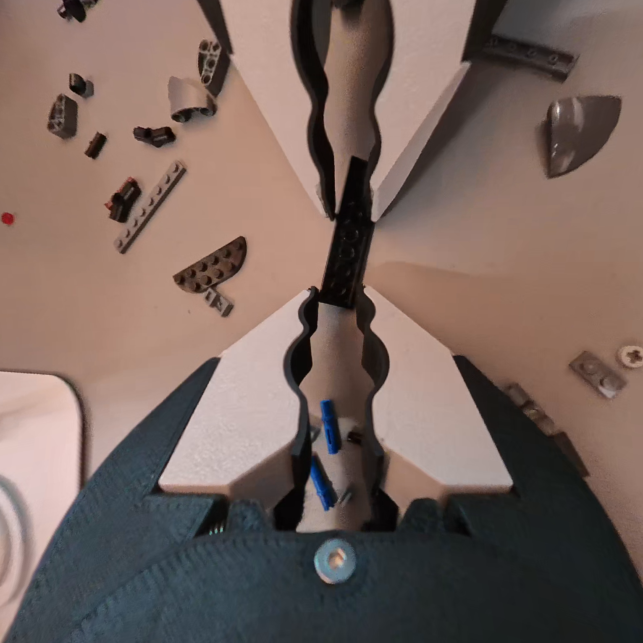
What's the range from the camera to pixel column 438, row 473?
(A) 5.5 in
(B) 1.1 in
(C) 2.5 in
C
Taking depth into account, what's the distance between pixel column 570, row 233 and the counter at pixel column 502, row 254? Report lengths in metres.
0.024 m.
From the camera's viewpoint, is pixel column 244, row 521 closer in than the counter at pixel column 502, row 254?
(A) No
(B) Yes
B
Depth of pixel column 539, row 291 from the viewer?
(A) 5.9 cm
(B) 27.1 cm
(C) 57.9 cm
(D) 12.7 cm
D
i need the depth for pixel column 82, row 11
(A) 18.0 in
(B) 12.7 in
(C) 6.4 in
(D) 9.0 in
D
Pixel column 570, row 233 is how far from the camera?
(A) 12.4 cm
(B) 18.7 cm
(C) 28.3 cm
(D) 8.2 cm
A
